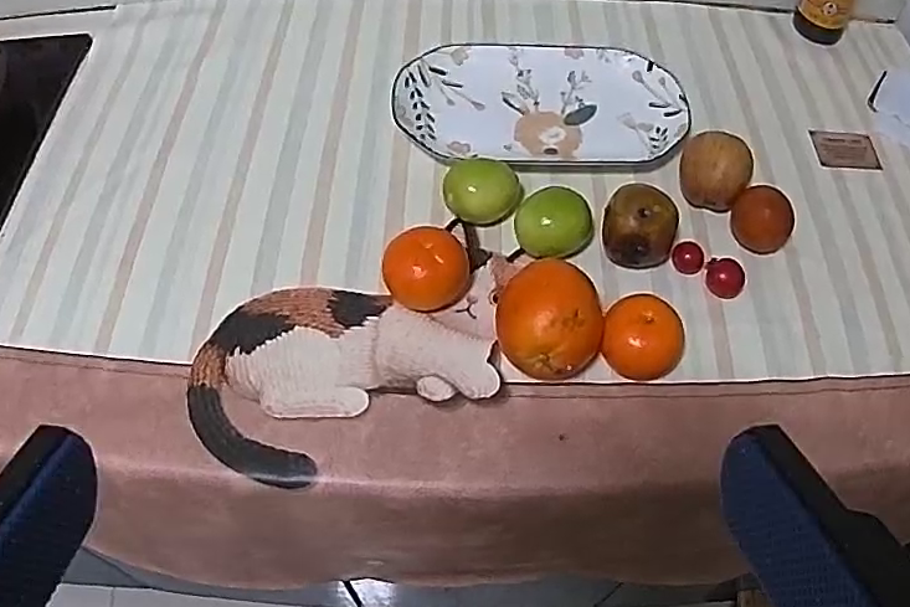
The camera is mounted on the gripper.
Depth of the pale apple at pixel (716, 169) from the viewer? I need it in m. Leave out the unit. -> 0.600
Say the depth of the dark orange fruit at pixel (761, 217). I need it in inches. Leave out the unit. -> 22.7
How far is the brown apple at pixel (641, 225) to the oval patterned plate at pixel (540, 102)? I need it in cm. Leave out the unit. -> 19.5
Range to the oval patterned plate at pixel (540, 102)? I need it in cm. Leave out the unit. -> 71.4
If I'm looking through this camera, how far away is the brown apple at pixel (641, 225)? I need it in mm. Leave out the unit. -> 564
